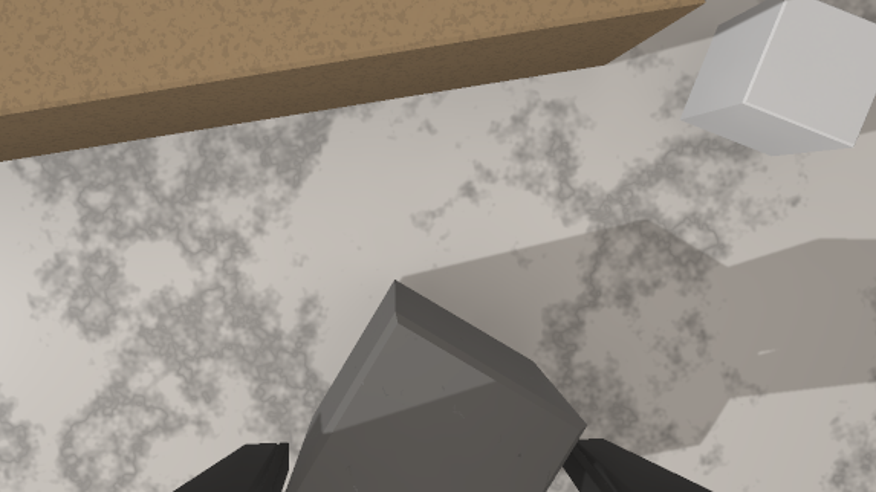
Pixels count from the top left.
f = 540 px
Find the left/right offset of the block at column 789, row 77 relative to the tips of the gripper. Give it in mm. 74 millimeters to the right.
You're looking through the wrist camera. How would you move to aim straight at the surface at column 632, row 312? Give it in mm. 55 millimeters to the right, 27 millimeters up.
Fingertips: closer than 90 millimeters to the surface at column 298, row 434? Yep.
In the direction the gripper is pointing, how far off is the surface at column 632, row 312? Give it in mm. 19 millimeters.
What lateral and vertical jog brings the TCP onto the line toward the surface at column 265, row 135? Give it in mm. 39 millimeters to the left, 72 millimeters up.
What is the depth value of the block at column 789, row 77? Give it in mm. 111 millimeters.
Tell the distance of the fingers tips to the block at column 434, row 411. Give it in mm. 27 millimeters.
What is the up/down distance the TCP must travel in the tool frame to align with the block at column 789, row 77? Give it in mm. 81 millimeters up.
